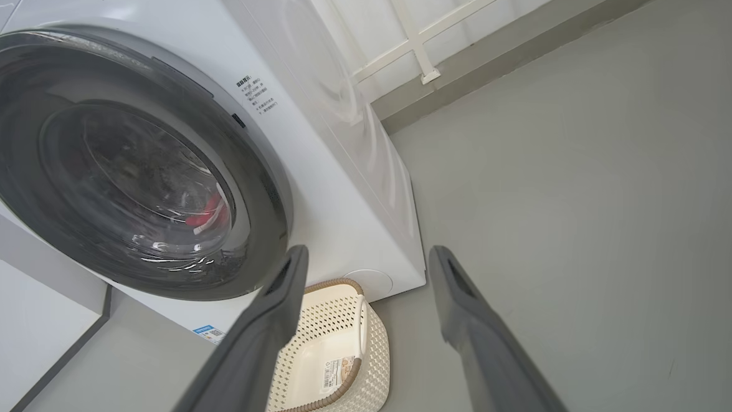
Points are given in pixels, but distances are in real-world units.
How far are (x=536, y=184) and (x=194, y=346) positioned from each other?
106.4 centimetres

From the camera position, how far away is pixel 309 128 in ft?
1.333

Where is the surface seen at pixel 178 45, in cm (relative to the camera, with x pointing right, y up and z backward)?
(-21.7, 18.6, -34.1)

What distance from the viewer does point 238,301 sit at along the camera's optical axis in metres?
0.674

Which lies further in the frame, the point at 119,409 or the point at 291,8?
the point at 119,409

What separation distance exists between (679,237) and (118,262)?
94.2 cm

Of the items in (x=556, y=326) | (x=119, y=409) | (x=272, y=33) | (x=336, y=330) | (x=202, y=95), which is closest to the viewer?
(x=202, y=95)

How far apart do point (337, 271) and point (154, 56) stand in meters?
0.438

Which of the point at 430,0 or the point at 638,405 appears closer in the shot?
the point at 638,405

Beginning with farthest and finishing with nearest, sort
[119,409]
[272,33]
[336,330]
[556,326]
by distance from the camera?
[119,409] → [336,330] → [556,326] → [272,33]

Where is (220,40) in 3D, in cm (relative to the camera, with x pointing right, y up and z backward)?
(-16.6, 18.8, -33.8)

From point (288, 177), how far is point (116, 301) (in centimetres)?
183.1

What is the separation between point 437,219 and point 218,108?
55.6cm

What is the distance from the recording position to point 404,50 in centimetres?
111.9

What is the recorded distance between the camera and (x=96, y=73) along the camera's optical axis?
0.320m

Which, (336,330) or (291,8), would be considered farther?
(336,330)

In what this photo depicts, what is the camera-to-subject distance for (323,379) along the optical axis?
2.022 ft

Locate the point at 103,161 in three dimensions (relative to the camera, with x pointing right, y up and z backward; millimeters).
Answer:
(-475, 81, -529)

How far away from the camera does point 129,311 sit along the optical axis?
143.5 cm

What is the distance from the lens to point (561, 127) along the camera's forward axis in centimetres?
73.8

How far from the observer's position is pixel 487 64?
1045mm

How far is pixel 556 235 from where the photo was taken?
0.561 metres

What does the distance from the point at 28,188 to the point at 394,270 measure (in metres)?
0.625
